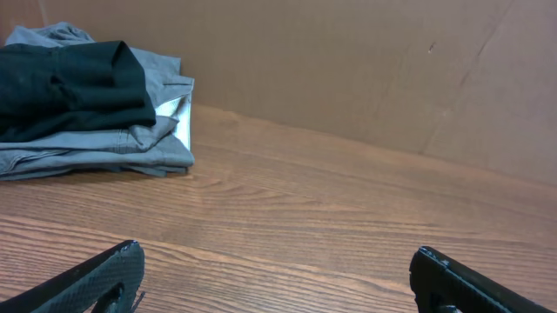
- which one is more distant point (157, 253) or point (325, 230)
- Point (325, 230).
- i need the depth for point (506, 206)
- Approximately 53.5 cm.
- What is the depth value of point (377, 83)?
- Approximately 56.9 cm.
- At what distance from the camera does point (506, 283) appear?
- Approximately 35.5 cm.
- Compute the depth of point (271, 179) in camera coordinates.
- Approximately 42.6 cm.
